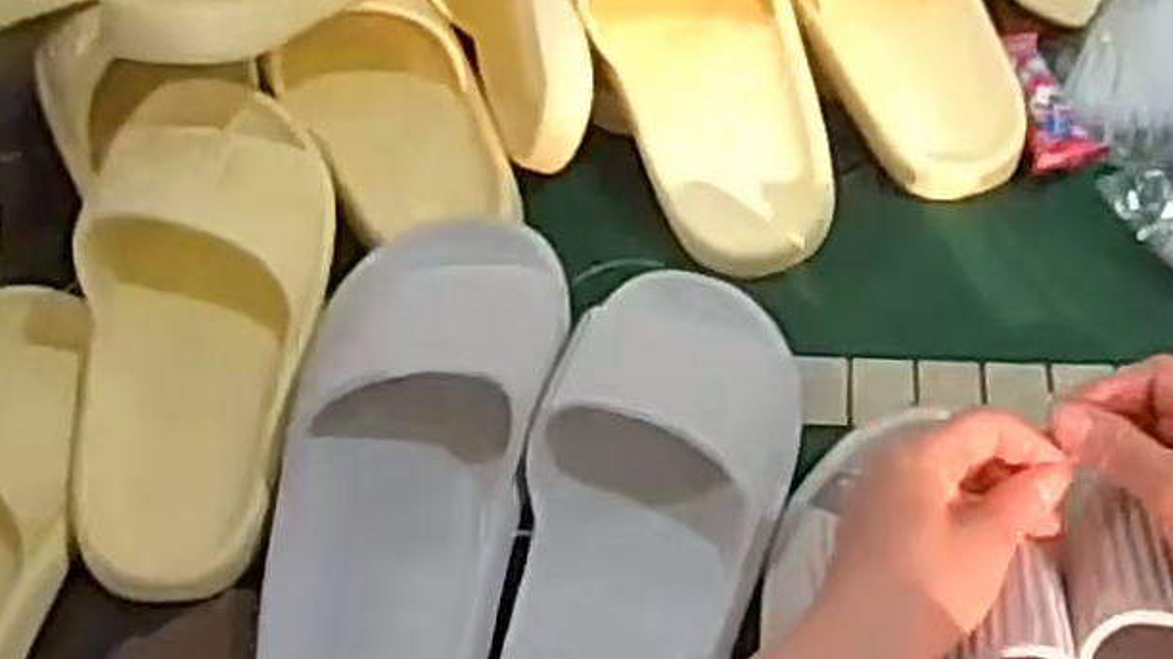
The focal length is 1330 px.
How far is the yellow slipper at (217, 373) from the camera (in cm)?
57.9
